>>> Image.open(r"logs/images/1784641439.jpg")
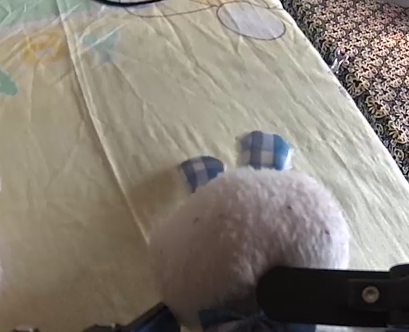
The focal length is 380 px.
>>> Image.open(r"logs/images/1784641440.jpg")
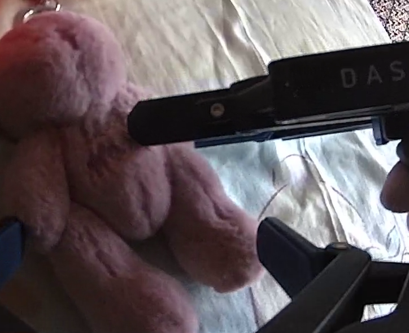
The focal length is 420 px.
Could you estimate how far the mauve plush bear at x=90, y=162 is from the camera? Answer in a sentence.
It's 154 millimetres away.
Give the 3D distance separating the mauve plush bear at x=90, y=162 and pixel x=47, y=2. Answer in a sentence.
I'd say 122 millimetres.
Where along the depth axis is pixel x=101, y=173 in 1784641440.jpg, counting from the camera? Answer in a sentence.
I'd say 154 millimetres.
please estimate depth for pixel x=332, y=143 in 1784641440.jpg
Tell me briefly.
Somewhere near 279 millimetres.
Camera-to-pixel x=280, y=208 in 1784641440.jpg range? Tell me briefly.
240 millimetres from the camera.
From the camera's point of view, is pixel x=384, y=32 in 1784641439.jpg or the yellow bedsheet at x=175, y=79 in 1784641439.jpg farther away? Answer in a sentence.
Pixel x=384, y=32 in 1784641439.jpg is the farther one.
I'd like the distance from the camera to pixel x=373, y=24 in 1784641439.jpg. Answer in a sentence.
I'd estimate 663 millimetres.
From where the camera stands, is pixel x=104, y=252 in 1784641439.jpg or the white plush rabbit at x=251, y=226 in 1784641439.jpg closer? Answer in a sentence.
That's the white plush rabbit at x=251, y=226 in 1784641439.jpg.
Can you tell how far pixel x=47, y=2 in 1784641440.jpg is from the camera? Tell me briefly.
217 millimetres from the camera.
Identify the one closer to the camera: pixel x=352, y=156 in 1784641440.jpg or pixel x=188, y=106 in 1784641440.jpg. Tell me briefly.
Looks like pixel x=188, y=106 in 1784641440.jpg.
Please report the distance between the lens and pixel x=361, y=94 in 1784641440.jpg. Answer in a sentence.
I'd estimate 117 millimetres.
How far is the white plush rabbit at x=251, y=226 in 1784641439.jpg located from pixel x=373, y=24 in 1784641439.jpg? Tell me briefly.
Around 706 millimetres.
